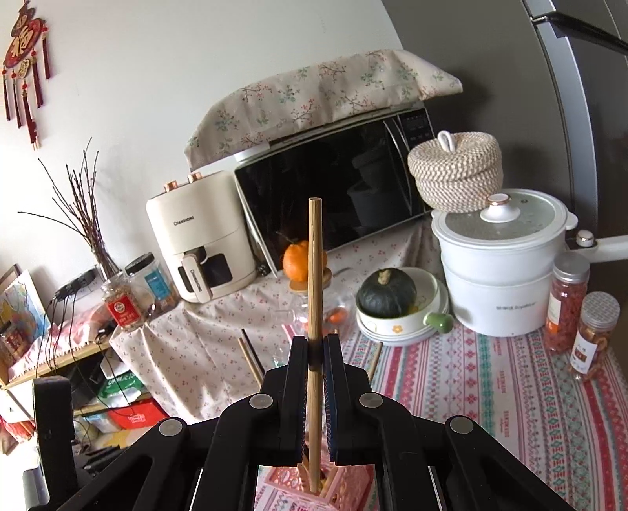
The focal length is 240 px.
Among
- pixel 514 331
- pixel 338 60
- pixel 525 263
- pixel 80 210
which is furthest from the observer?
pixel 80 210

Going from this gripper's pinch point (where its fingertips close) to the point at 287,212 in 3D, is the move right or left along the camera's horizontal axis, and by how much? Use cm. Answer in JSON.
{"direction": "left", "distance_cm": 6.0}

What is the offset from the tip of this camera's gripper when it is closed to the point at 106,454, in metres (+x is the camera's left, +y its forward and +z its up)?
(0.205, 0.045, -0.149)

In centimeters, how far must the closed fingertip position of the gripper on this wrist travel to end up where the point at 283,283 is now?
58.0

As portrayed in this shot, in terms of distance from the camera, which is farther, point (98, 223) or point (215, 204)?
point (98, 223)

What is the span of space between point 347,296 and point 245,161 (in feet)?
1.129

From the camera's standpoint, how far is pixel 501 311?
0.360m

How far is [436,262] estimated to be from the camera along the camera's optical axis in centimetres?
73.2

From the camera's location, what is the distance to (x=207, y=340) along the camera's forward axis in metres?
0.704

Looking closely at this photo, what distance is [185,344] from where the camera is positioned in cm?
68.9

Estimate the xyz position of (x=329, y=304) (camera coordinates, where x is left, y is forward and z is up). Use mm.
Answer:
(-30, 580, -82)

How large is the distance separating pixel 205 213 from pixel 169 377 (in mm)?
455

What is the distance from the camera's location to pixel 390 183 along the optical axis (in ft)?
2.049

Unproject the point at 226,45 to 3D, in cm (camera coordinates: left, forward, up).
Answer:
(28.8, 69.5, 70.7)

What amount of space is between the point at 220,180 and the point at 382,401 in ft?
2.202

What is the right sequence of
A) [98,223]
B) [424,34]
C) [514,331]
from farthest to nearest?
[98,223] → [424,34] → [514,331]

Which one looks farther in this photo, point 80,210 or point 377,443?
point 80,210

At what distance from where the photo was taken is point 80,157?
2.321 feet

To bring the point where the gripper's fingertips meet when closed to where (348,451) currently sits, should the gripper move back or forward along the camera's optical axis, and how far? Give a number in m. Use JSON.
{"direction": "back", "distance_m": 0.065}

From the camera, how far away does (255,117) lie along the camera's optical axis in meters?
0.492

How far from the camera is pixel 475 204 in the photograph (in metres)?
0.411

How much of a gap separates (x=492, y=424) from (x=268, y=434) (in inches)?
14.10

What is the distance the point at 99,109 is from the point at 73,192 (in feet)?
1.007

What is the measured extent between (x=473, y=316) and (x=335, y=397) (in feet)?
1.356

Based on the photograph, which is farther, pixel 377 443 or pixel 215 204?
pixel 215 204

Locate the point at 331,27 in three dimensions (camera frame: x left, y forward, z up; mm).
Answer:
(-53, 727, 800)

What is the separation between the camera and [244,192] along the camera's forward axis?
1.849ft
